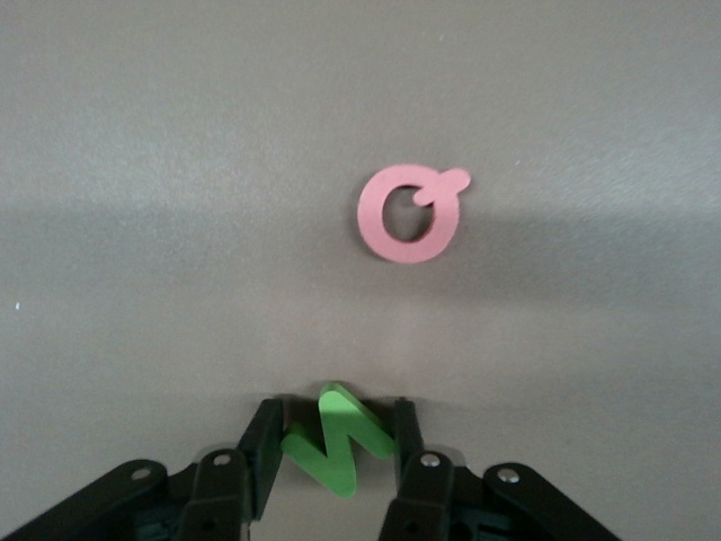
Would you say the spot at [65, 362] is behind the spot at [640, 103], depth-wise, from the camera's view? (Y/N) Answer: Y
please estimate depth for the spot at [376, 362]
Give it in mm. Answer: The depth is 158mm.
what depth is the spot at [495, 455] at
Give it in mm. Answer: It's roughly 160mm from the lens.
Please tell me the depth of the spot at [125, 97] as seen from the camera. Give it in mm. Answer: Depth: 151mm.
